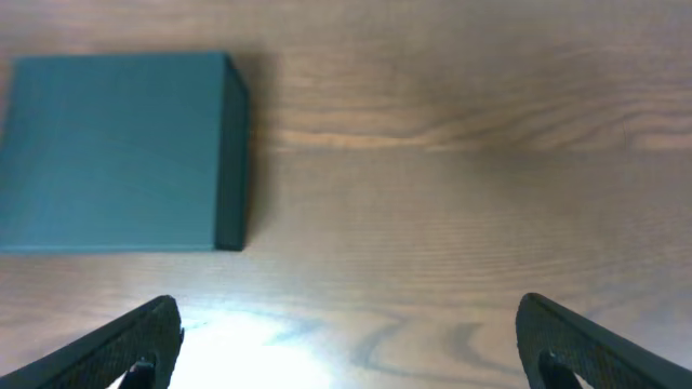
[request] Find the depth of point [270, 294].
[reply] 35.9 cm.
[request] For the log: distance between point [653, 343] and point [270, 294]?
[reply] 38.0 cm.
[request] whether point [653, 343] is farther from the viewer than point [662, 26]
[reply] No.
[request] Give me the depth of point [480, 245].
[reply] 36.2 cm.
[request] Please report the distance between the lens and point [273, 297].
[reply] 35.9 cm.
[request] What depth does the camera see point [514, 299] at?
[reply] 35.2 cm.
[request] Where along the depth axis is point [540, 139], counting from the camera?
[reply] 38.1 cm.
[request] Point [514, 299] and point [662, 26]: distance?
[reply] 36.2 cm.
